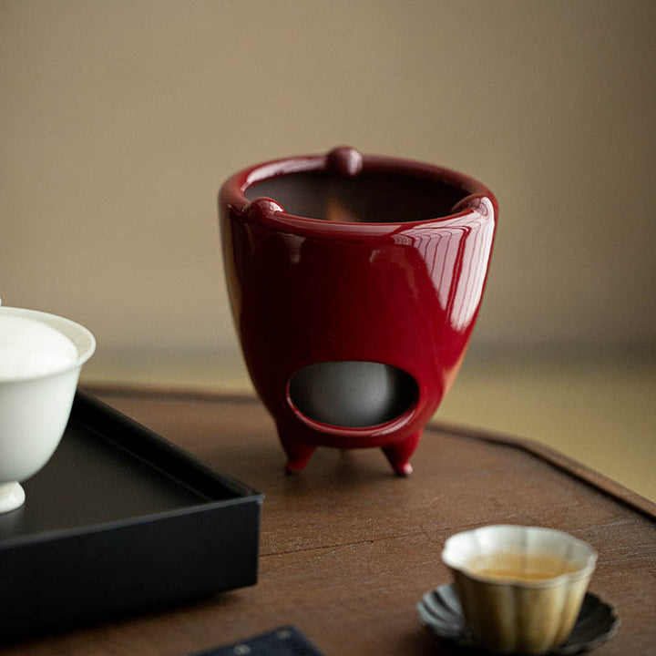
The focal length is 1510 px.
100 cm: is the round opening on stove at (359, 195) farther than that from the camera? no
What distance separates the dark metal saucer from the camera? (in cm) No need to be exact. 60 cm
How far into the scene is the stove leg at (402, 454), counting from the camera? (in cm) No need to be exact. 76 cm
Need depth of the spot at (198, 527) from the camera. (in cm) No need to be exact. 60 cm
I wonder if the spot at (30, 350) is further away from the camera than the spot at (302, 442). no
If I'm looking through this camera, how far away is the spot at (364, 373)? (in cm) No need to be exact. 71 cm
